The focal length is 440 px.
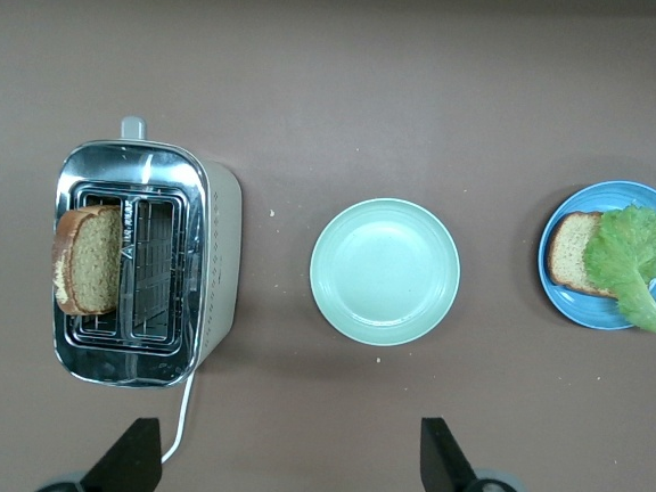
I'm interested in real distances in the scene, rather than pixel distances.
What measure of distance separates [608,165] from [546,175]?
0.09 meters

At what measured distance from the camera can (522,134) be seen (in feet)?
1.96

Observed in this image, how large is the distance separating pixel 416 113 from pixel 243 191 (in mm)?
256

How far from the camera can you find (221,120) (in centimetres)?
59.8

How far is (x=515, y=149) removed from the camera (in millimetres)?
599

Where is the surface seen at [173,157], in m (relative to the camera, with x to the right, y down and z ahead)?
(-0.148, -0.084, 0.422)

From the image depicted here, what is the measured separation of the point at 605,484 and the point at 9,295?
90.5 cm

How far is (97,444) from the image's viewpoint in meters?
0.64

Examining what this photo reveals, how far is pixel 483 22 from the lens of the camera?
587mm

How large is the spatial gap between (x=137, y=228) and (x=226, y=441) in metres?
0.37

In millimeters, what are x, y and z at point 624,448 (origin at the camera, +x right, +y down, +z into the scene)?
(428, 292, 629)

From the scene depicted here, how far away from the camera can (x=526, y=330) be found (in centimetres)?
61.7

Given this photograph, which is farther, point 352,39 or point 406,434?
point 406,434

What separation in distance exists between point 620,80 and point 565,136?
98mm

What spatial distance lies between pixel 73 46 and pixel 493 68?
56.2 cm

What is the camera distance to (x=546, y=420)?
62.7 cm

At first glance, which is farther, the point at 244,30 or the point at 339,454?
the point at 339,454

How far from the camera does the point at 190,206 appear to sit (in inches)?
16.71

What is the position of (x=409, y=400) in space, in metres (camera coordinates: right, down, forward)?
(0.116, 0.221, 0.626)

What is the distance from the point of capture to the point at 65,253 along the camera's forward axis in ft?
1.25
